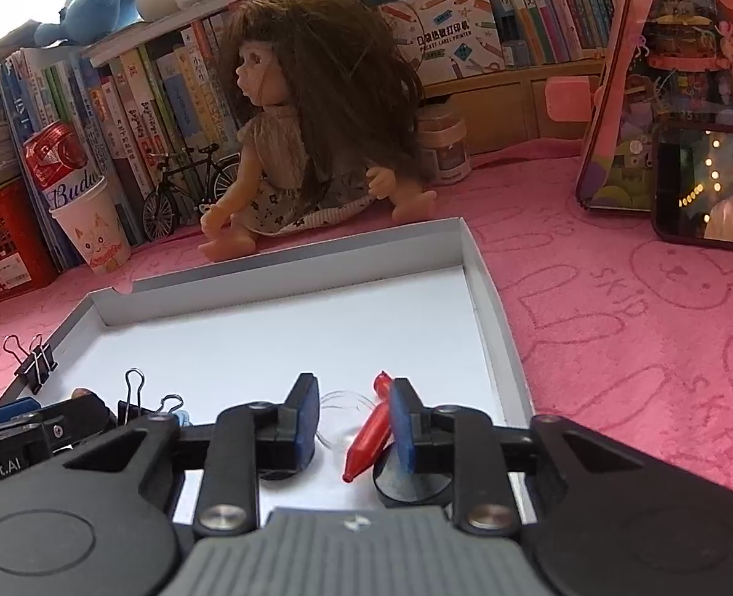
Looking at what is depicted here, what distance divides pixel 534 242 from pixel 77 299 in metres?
0.451

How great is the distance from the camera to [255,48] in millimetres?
339

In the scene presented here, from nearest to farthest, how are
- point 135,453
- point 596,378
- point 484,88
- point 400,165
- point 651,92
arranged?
point 135,453
point 596,378
point 651,92
point 400,165
point 484,88

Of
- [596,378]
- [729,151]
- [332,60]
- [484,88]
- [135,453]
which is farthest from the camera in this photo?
[484,88]

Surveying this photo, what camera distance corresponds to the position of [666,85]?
24.3cm

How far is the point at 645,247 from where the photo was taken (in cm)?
26.3

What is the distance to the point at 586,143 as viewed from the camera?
0.994ft

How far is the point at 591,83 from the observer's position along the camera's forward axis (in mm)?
300

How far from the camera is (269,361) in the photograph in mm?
258

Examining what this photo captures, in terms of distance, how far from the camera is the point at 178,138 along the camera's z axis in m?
0.492

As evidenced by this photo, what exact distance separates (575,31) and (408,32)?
7.84 inches

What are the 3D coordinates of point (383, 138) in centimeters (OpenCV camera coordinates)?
(1.5, -13.1, 36.3)

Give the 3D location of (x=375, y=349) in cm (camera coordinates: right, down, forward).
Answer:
(0.5, 2.8, 24.7)

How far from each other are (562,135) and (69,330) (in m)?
0.500

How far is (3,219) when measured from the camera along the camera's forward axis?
18.15 inches

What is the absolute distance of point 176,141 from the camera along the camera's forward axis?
0.491m

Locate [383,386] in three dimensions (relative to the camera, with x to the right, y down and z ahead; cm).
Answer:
(0.8, 4.1, 20.8)

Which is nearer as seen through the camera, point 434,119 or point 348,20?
point 348,20

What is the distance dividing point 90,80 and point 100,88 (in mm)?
17

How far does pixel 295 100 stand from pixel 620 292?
290 mm

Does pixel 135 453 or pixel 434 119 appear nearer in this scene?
pixel 135 453

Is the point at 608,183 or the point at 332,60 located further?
the point at 332,60

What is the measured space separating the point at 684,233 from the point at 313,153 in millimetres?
300
